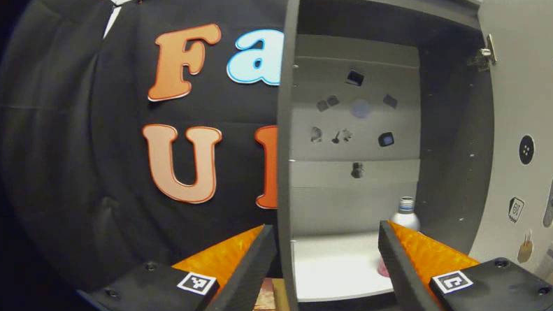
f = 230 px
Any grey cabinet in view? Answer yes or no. yes
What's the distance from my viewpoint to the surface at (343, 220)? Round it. About 59 centimetres from the camera.
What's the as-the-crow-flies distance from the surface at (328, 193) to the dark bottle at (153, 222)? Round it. I don't see the dark bottle anywhere in the frame.
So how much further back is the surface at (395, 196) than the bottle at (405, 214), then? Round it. Approximately 21 centimetres.
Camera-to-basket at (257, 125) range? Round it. I can't find the basket in this picture.
